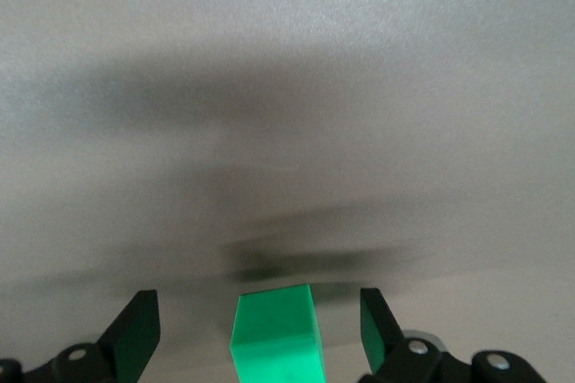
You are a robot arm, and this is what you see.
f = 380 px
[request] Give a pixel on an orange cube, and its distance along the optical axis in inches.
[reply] This image doesn't seem to have an orange cube in it.
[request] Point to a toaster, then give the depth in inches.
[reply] I'd need a view that shows the toaster, and this one doesn't.
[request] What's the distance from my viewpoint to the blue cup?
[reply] The camera can't see the blue cup from here.
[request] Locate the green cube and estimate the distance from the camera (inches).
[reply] (275,336), 6 inches
